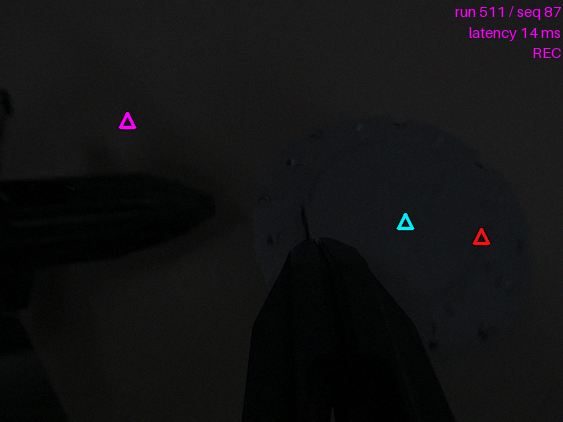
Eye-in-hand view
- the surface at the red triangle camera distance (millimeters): 111
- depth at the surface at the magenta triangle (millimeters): 197
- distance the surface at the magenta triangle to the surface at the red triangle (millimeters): 183
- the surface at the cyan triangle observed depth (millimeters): 112
